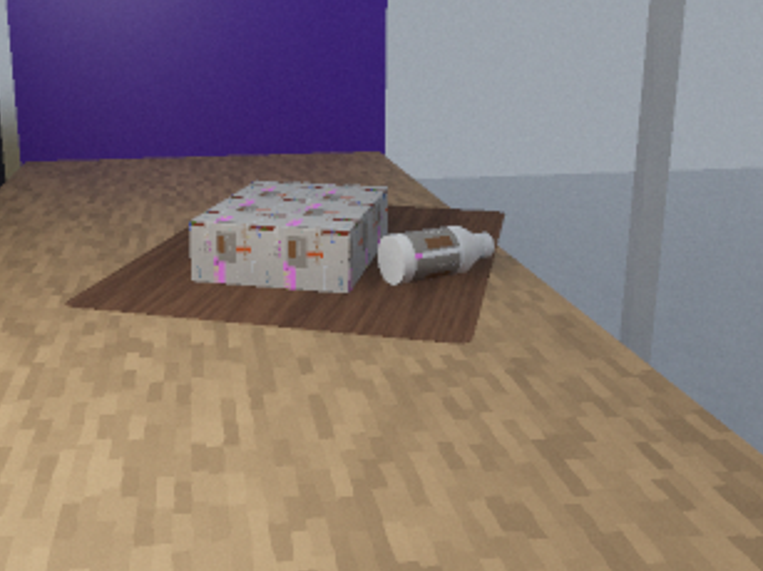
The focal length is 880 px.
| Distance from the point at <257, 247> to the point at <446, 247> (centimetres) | 21.2 |
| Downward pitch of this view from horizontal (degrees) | 18 |
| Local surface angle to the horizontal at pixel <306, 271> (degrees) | 90 |
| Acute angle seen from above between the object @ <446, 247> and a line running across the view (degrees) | 32 |
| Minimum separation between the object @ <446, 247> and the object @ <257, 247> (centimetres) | 1.9 |
